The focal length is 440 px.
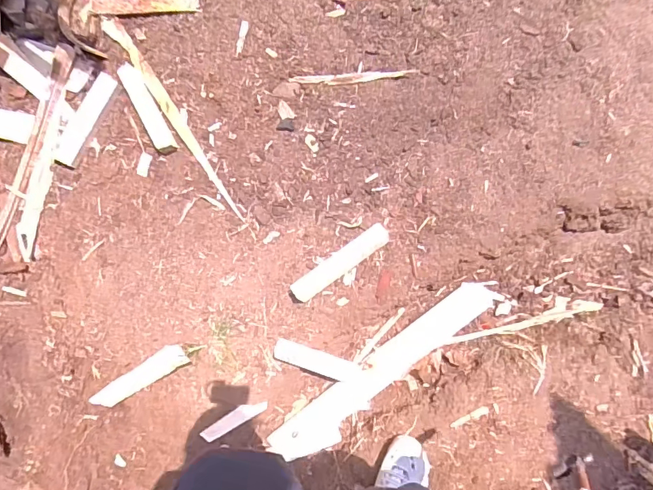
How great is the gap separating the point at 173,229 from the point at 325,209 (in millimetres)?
434

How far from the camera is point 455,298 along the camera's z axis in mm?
1333

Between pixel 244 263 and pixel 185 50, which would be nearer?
pixel 244 263

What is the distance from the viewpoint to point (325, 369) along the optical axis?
1.278m

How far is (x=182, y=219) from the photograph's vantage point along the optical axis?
1250mm

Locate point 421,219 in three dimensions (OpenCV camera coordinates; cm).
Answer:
(26.1, -6.9, 122.4)

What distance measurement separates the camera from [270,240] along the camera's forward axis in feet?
4.031

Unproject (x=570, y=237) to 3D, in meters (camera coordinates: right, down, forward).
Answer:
(0.718, -0.021, 1.303)

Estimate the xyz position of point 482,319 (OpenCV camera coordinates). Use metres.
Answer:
(0.464, 0.223, 1.320)

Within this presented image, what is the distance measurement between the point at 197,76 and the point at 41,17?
2.314ft

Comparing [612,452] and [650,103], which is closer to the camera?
[612,452]

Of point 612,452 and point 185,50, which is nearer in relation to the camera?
point 612,452

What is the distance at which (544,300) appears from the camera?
51.98 inches

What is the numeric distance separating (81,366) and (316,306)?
76.0cm

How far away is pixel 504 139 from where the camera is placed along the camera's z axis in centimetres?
122.6

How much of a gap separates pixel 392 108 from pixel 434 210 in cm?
31.5

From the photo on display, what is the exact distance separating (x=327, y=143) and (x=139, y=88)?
24.08 inches

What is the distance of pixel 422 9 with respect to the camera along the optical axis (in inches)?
50.75

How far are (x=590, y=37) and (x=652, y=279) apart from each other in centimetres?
74.2

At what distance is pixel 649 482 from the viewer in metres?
1.120

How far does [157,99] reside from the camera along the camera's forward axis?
1334mm
